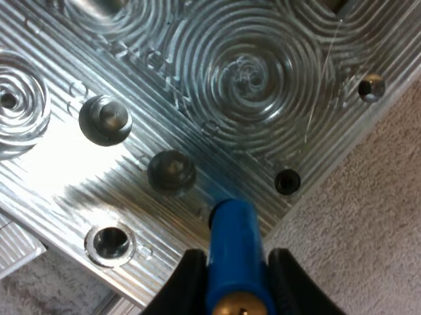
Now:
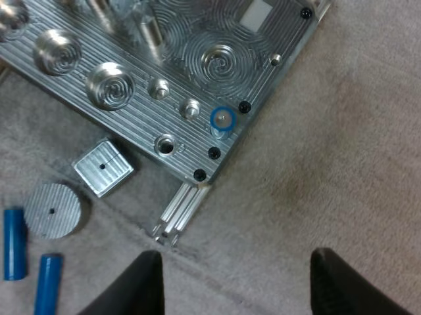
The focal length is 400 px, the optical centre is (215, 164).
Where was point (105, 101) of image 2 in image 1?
out of view
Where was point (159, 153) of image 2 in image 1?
[96, 258]
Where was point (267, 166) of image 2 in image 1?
[292, 240]
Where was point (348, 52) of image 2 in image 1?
out of view
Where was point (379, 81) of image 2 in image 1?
out of view
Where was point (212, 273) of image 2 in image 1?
out of view
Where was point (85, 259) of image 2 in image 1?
out of view
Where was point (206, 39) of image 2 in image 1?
[230, 16]
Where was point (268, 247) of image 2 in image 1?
out of view
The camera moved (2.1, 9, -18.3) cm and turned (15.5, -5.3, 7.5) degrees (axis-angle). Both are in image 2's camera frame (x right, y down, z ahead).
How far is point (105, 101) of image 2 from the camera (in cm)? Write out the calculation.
In image 1: out of view, so can't triangulate
Estimated depth ≈ 32.5 cm
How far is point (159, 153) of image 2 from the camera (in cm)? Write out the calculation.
In image 1: (96, 258)
Lens distortion: small
With the camera's turn undone = (96, 258) rotated by (-15.5, 5.3, -7.5) degrees = (146, 394)
Disparity in y = 394 − 153 = 241 px
Pixels from centre = 394 − 164 = 230 px
Depth = (focal length × move down − pixels from centre × move ahead) / disparity = (400 × 9 − 230 × (-18.3)) / 241 = (3600 − (-4209)) / 241 = 7809 / 241 = 32.4 cm
